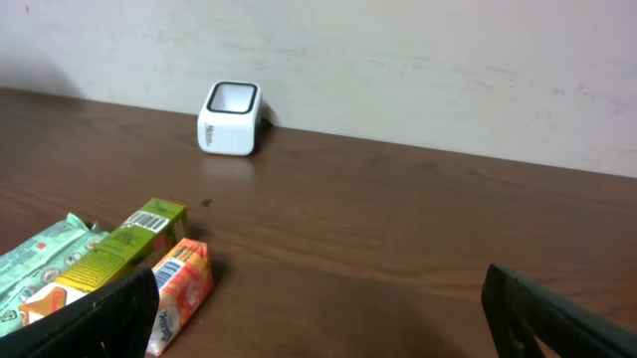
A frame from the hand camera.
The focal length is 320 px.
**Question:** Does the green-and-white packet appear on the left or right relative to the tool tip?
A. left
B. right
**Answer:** A.

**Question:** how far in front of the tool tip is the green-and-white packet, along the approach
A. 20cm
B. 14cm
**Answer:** B.

